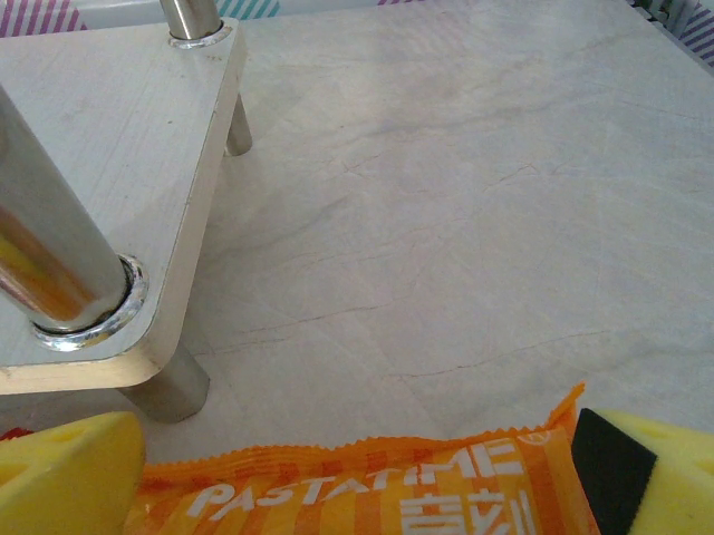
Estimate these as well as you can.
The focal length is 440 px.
Q: Were the yellow pack exchanged with an item placed at the very middle of the picture, in which direction, right or left, would the item be carried?
A: Right
Q: If a hook dragged the yellow pack horizontally until it reached the nearer side edge of the picture, would it move right or left?
A: Right
